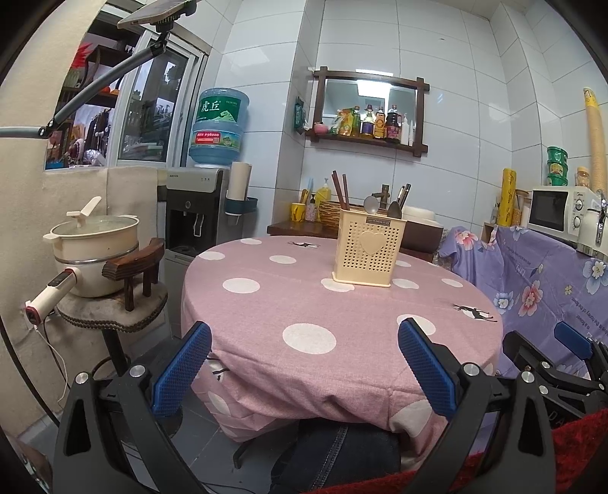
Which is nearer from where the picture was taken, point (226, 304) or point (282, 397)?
point (282, 397)

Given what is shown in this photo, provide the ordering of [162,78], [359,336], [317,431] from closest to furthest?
1. [317,431]
2. [359,336]
3. [162,78]

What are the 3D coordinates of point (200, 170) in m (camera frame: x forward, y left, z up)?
(0.892, 0.451, 0.364)

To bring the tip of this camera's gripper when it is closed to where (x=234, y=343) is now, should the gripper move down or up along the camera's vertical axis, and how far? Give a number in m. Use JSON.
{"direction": "down", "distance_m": 0.072}

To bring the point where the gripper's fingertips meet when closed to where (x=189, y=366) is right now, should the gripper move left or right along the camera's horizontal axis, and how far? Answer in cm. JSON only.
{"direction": "left", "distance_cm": 4.9}

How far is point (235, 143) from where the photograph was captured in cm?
98.8

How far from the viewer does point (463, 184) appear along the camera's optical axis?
120.4 centimetres

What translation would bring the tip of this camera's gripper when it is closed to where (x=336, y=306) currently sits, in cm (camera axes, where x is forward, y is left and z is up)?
(25.8, -5.5, -5.3)

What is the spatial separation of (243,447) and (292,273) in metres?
0.683

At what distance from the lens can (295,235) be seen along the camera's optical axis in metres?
1.082

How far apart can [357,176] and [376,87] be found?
2.171 ft

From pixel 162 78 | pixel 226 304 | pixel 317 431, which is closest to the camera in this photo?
pixel 317 431

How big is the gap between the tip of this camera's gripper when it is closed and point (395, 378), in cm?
17.3

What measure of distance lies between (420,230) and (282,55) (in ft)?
3.854

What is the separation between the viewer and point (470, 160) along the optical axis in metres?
1.148

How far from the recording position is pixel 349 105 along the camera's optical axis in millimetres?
1286

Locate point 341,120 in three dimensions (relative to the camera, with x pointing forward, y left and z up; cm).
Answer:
(124.5, -22.3, 82.4)

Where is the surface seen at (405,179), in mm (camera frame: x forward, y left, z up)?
(1310, -632, 469)

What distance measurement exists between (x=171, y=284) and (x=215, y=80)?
4.065ft

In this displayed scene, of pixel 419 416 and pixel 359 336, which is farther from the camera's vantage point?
pixel 359 336

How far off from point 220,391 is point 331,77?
67.75 inches

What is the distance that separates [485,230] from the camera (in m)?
1.197

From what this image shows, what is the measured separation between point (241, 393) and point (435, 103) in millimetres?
1739

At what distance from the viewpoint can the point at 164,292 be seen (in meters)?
0.585

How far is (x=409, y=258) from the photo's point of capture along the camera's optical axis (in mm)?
809

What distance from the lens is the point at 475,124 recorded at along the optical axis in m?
1.065

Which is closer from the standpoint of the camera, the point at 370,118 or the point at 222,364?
the point at 222,364
